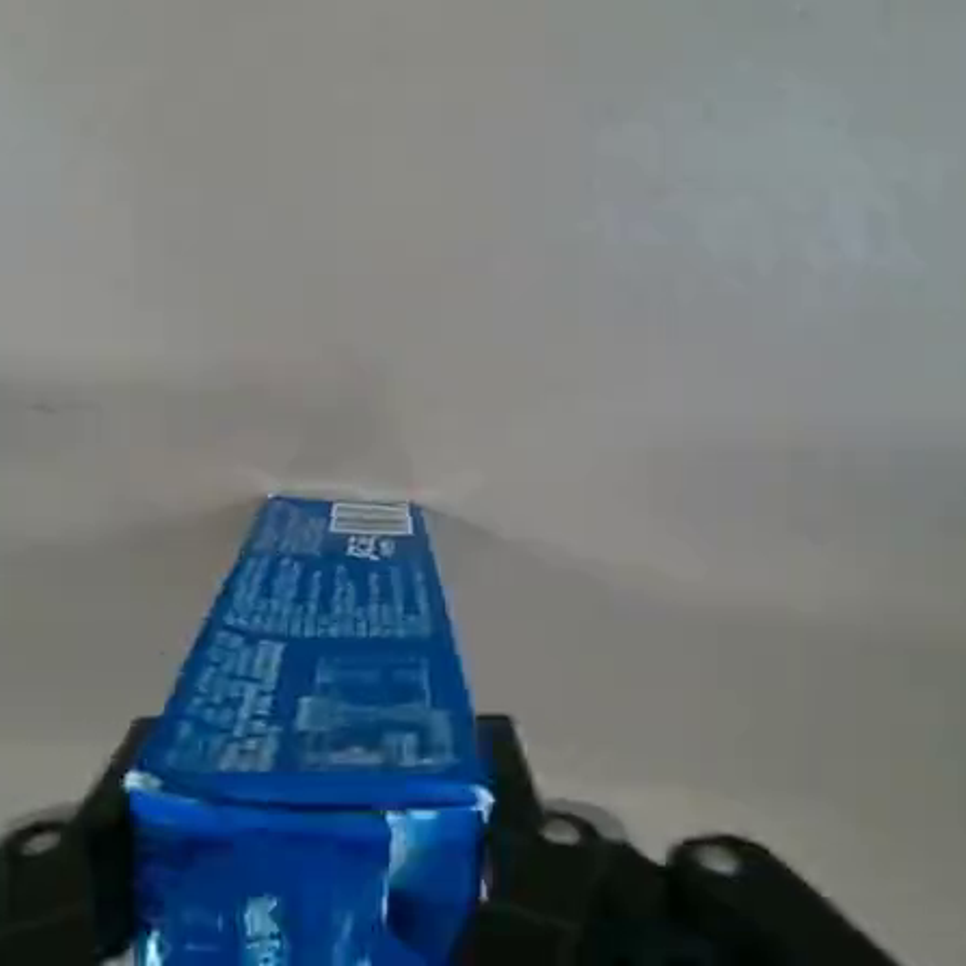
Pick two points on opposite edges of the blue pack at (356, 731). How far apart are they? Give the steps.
Real size: about 5.0 cm
Edge pixels: (152, 731), (474, 731)
Size in the image = 474 - 152 = 322 px
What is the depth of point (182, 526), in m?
0.289
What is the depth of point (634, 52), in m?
0.259
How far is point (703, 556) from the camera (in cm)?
28.8
